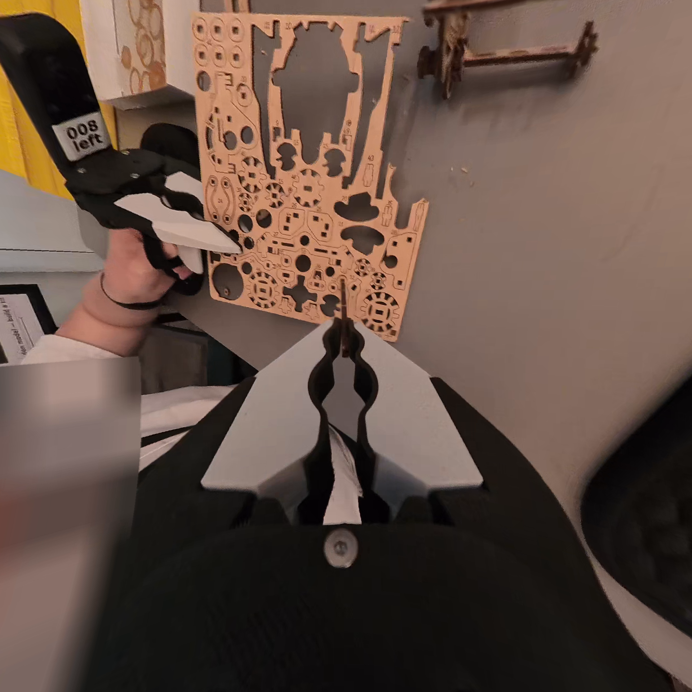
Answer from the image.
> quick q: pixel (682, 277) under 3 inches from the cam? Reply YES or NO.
NO
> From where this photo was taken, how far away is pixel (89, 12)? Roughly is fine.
Depth: 13 inches.
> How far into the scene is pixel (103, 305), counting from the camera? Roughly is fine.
The depth is 16 inches.
